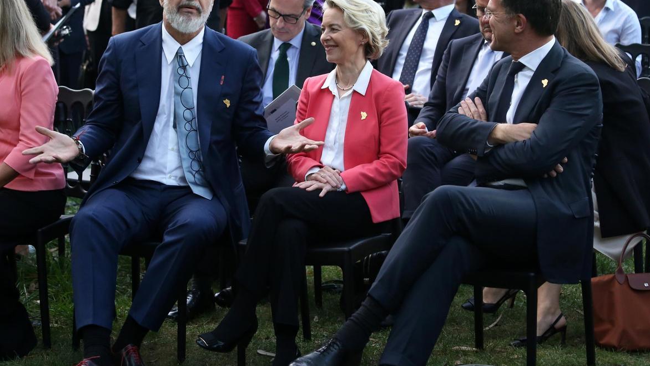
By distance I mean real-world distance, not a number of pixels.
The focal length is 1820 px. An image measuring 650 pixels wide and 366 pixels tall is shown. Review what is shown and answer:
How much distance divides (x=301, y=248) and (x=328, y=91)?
1.27 m

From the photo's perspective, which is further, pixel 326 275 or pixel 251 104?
pixel 326 275

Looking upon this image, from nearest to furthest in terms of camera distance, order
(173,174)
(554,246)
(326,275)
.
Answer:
1. (554,246)
2. (173,174)
3. (326,275)

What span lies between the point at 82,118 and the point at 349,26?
7.21 ft

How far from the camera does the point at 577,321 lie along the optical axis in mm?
9524

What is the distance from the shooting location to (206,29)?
919 cm

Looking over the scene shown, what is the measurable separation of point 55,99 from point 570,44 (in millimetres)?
2560

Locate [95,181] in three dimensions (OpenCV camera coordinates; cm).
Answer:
(-110, -1, 872)

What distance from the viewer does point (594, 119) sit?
7.61m

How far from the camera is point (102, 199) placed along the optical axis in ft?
27.8

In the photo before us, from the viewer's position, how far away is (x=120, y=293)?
10.8 m

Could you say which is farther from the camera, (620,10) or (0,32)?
(620,10)

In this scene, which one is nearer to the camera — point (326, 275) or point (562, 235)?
point (562, 235)

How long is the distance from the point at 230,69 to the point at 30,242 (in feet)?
4.27

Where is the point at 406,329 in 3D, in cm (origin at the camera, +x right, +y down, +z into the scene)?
(32, 57, 715)

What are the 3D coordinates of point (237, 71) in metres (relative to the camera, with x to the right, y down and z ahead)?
(-0.43, -0.55, 9.02)

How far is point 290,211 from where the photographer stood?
806cm

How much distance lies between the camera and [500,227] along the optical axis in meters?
7.41

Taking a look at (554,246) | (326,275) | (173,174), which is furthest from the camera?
(326,275)

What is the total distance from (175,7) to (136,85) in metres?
0.44

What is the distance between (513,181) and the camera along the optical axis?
7.80m

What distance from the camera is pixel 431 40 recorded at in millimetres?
11696

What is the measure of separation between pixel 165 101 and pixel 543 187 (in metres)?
2.13
